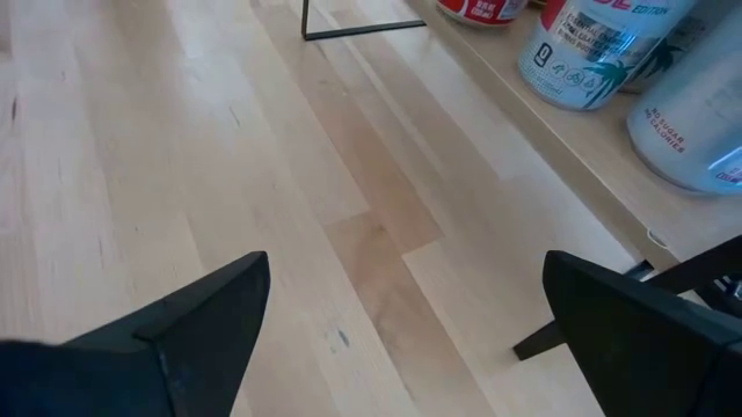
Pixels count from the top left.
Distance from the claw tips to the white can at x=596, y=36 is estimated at 152 mm.
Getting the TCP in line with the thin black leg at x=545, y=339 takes 107 mm to the right and 116 mm down.
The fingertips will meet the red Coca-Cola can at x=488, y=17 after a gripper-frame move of 63 mm to the right, 84 mm up and 161 mm forward.
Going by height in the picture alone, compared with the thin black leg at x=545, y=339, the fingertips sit higher.
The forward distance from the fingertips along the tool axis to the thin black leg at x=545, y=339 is 107 mm.
